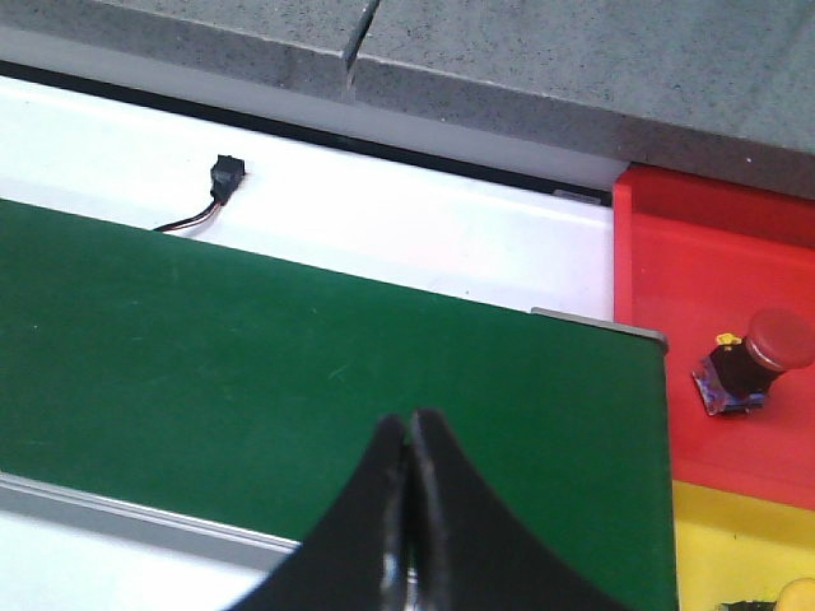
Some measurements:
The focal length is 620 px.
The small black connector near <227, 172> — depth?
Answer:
about 47.9 cm
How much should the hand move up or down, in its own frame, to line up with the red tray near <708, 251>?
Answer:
down: 7.1 cm
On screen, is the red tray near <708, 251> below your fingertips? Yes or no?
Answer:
no
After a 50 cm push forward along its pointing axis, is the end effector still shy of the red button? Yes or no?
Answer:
no
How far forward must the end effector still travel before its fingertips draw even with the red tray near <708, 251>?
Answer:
about 36.6 cm
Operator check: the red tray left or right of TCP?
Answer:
right
